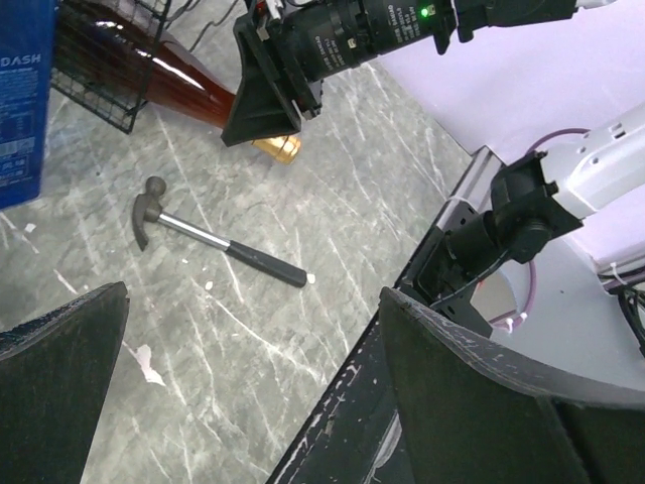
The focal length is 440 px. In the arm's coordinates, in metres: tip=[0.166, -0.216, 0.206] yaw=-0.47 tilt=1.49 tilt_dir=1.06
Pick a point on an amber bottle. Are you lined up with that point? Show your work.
Amber bottle: pixel (103, 34)
Spot straight below the gripper: (130, 413)
Gap right in the image ≈ -0.090 m
Gap up in the image ≈ 0.276 m
Image right, in the arm's axes = (cos(yaw), sin(yaw)) = (cos(-0.47), sin(-0.47)) = (0.892, -0.453)
Image up, in the arm's axes = (-sin(yaw), cos(yaw)) = (0.453, 0.892)
Move = gap right * image right + gap up * image up = -0.090 * (0.892, -0.453) + 0.276 * (0.453, 0.892) = (0.045, 0.287) m
New position = tip + move = (0.166, -0.216) + (0.045, 0.287) = (0.211, 0.071) m
Length of the move = sqrt(0.045^2 + 0.287^2) = 0.291 m
Lined up (within 0.02 m)? 0.291 >= 0.02, so no
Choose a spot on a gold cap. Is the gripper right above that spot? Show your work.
Gold cap: pixel (281, 146)
Spot straight below the gripper: (130, 413)
Gap right in the image ≈ 0.089 m
Gap up in the image ≈ 0.247 m
Image right, in the arm's axes = (cos(yaw), sin(yaw)) = (cos(-0.47), sin(-0.47)) = (0.892, -0.453)
Image up, in the arm's axes = (-sin(yaw), cos(yaw)) = (0.453, 0.892)
Move = gap right * image right + gap up * image up = 0.089 * (0.892, -0.453) + 0.247 * (0.453, 0.892) = (0.191, 0.180) m
New position = tip + move = (0.166, -0.216) + (0.191, 0.180) = (0.357, -0.036) m
Length of the move = sqrt(0.191^2 + 0.180^2) = 0.262 m
Lined up (within 0.02 m)? 0.262 >= 0.02, so no
